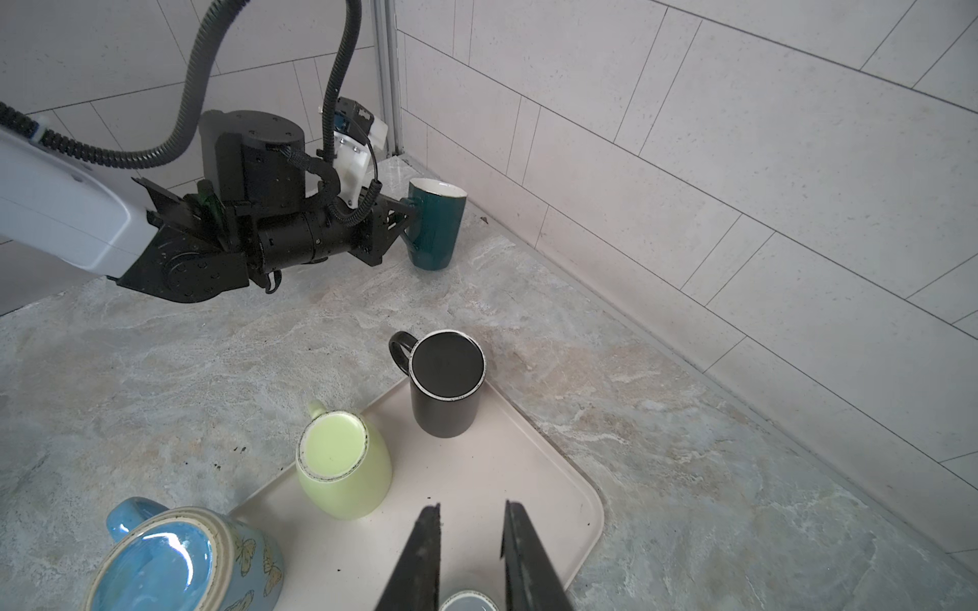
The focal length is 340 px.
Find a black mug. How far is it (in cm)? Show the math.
Pixel: (443, 361)
Edge pixels: (411, 389), (485, 361)
Size in pixels = sqrt((485 - 411)^2 + (389 - 361)^2) = 79 px
True size ≈ 8.0 cm
Depth = focal length * true size / size in pixels = 340 * 8.0 / 79 = 34.4 cm
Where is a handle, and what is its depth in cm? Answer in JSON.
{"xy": [137, 507], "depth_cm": 25.7}
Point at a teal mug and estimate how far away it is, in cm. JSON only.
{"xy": [436, 198], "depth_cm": 46.0}
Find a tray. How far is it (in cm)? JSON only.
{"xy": [497, 463], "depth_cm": 39.5}
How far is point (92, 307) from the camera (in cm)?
46.0
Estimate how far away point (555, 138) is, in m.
0.511
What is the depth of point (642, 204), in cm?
47.0
